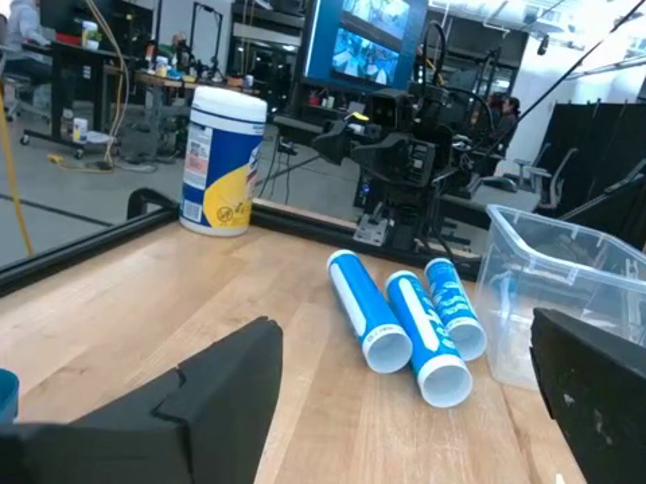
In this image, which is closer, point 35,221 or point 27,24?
point 35,221

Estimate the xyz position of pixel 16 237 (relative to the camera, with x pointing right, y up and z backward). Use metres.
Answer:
(-1.583, 0.024, -2.400)

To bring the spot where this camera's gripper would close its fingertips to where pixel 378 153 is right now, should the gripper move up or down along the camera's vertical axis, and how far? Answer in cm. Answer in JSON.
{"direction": "up", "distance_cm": 12.8}

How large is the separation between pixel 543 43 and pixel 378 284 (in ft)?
17.87

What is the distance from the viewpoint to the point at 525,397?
1.405ft

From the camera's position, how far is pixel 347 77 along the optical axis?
4.505 ft

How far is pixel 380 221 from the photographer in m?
0.81

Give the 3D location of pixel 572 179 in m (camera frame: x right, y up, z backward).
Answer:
(2.685, 0.676, -4.451)

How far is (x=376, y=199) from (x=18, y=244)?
7.376 feet

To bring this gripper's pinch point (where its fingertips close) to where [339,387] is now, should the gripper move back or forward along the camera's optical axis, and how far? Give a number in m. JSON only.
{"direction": "forward", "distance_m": 0.283}

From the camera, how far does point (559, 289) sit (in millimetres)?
401

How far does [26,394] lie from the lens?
1.051 feet

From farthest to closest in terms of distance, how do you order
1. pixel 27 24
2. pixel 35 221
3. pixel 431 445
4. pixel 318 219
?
1. pixel 27 24
2. pixel 35 221
3. pixel 318 219
4. pixel 431 445

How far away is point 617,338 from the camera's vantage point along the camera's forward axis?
0.256 ft

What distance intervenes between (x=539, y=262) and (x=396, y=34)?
1364 mm

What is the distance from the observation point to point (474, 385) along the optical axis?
433 mm

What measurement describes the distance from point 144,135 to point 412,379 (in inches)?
180.35

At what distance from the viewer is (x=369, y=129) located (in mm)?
590

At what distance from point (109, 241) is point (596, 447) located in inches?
23.24

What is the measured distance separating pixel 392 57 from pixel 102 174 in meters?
3.05

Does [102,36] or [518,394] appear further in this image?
[102,36]

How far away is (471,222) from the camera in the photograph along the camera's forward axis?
3.561ft

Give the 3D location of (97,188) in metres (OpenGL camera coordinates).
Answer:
(-1.688, 0.401, -3.438)

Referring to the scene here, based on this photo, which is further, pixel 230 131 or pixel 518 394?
pixel 230 131

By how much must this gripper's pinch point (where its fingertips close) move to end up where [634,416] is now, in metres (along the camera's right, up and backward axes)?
(0.030, -0.008, 0.043)

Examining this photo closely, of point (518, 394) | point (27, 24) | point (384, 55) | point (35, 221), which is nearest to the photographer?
point (518, 394)

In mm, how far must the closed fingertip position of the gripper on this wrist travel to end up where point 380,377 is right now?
331
